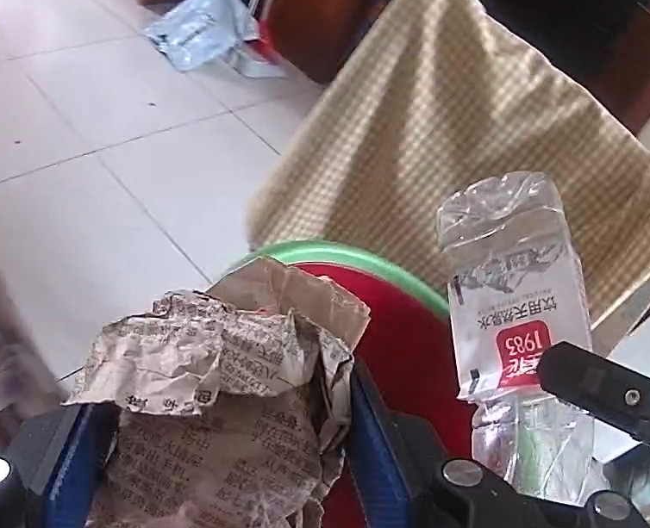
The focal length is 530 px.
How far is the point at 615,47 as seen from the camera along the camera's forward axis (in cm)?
225.6

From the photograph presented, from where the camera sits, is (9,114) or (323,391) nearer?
(323,391)

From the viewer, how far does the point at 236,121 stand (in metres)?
1.850

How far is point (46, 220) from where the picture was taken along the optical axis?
1.225m

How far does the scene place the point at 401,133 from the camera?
21.44 inches

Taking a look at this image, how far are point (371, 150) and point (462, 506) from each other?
1.728 ft

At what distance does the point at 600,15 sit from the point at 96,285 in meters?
3.387

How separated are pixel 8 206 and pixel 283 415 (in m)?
1.364

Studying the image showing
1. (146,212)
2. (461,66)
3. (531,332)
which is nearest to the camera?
(531,332)

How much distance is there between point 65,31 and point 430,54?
74.04 inches

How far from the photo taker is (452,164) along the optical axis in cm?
54.8

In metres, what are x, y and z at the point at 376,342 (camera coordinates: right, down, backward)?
(0.041, 0.061, -0.414)

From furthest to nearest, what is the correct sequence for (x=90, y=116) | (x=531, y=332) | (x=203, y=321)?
(x=90, y=116)
(x=531, y=332)
(x=203, y=321)

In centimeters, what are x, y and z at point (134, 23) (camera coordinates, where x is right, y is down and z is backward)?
(-79.5, -105.2, -203.3)

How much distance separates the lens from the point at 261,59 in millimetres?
2071

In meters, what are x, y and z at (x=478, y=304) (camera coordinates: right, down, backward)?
(0.061, 0.016, -0.205)

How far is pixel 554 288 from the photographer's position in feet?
0.624

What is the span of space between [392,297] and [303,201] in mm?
250

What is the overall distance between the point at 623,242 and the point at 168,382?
19.83 inches

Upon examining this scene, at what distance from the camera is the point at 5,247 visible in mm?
1118

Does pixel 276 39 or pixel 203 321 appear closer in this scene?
pixel 203 321

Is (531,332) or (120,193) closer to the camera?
(531,332)

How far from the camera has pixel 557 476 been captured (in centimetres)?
18.4
